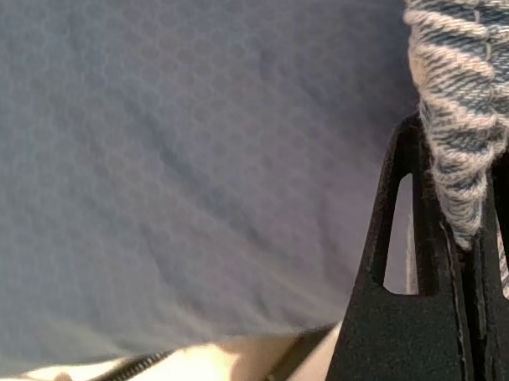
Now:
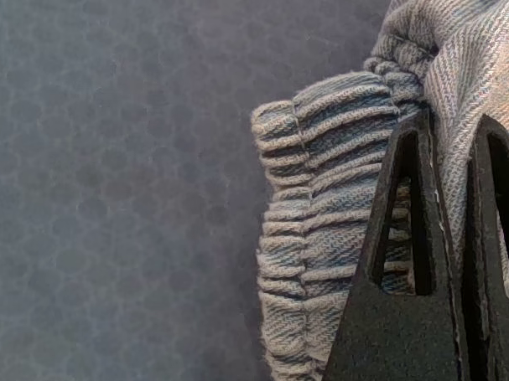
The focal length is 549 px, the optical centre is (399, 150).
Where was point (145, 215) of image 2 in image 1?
out of view
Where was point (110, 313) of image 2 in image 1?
[205, 5]
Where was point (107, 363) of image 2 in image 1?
[200, 37]
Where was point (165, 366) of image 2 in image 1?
[236, 50]
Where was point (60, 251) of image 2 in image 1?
out of view
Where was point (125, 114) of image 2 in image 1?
out of view
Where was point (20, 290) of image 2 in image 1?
out of view
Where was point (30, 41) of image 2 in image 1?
out of view
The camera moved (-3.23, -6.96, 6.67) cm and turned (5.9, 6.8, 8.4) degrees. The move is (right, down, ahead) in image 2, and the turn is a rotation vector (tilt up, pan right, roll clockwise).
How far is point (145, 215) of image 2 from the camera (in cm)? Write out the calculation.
In image 1: out of view, so can't triangulate
Depth ≈ 16.2 cm
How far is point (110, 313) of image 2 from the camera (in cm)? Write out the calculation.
In image 1: (205, 5)
Lens distortion: small
Corrected for the turn = (205, 5) rotated by (-5.9, -6.8, -8.4) degrees = (117, 93)
Disparity in y = 93 − 313 = -220 px
Pixels from centre = 93 − 150 = -57 px
Depth = (focal length × move down − pixels from centre × move ahead) ÷ disparity = (549 × (-6.96) − (-57) × 6.67) ÷ (-220) = (-3821.04 − (-380.19)) ÷ (-220) = -3440.85 ÷ (-220) = 15.6 cm
